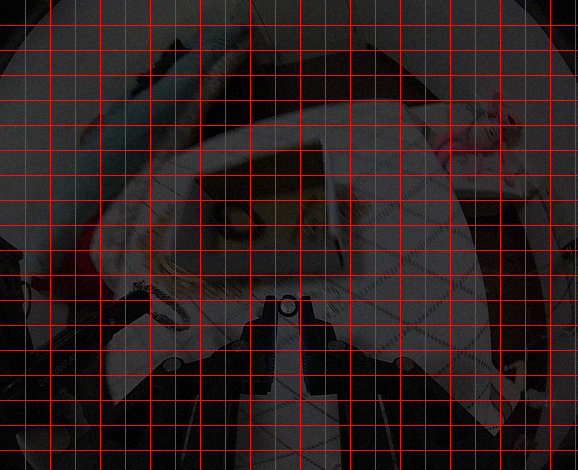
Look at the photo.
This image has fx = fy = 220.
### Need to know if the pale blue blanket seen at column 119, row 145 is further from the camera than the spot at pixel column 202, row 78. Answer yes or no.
No

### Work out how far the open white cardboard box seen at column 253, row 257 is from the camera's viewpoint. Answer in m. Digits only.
0.196

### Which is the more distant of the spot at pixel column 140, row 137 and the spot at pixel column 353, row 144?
spot at pixel column 140, row 137

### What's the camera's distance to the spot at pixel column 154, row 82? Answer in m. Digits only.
0.919

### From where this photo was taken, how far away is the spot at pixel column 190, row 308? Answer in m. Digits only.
0.256

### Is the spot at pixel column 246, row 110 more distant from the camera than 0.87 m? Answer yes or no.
Yes

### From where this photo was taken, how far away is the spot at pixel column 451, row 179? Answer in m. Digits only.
0.454

